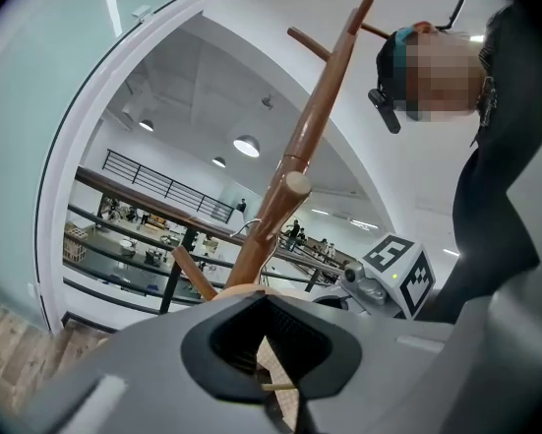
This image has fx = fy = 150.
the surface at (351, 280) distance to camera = 17.7 centimetres
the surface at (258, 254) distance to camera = 13.6 centimetres
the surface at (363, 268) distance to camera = 17.0 centimetres
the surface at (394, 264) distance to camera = 13.0 centimetres
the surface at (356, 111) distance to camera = 136.4 centimetres
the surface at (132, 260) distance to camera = 69.1 centimetres
